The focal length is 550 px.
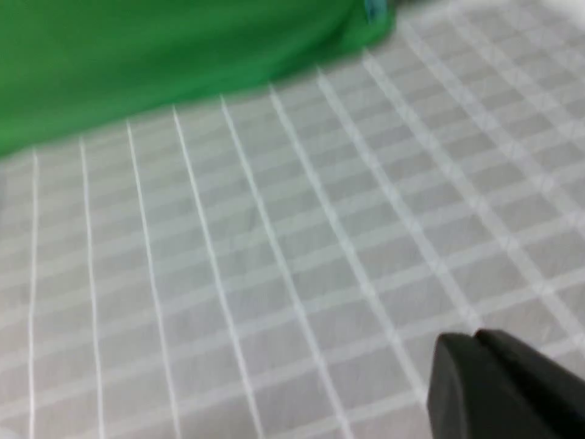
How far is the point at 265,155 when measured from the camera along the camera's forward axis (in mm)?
471

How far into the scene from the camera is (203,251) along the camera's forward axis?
0.414 metres

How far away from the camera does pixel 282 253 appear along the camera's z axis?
1.317 feet

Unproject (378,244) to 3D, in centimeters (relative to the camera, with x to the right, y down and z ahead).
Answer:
(6.0, 1.8, 39.4)

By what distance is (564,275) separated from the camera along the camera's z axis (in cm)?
35.7

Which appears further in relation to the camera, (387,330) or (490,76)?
(490,76)

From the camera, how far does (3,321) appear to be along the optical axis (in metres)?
0.400

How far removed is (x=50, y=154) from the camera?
518 mm

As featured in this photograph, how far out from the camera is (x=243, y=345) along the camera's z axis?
1.174ft

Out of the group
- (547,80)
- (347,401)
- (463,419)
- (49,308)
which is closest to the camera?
(463,419)

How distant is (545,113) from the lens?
454 mm

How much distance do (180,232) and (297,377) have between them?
0.155 m

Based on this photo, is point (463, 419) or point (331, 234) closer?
point (463, 419)

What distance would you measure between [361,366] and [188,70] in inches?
12.81

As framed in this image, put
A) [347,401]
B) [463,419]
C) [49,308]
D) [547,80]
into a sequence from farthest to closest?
1. [547,80]
2. [49,308]
3. [347,401]
4. [463,419]

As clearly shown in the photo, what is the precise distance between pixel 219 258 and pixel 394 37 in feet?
0.950

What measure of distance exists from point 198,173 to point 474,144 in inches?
8.82

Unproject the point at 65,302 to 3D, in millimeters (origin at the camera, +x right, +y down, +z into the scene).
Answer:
(-169, 62, 403)

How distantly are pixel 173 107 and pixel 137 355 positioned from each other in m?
0.261

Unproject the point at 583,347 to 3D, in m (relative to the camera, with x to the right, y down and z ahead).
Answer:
(0.165, 0.073, 0.326)

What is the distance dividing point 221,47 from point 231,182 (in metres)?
0.140

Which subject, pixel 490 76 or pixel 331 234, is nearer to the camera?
pixel 331 234

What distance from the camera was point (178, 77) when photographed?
52.3 centimetres
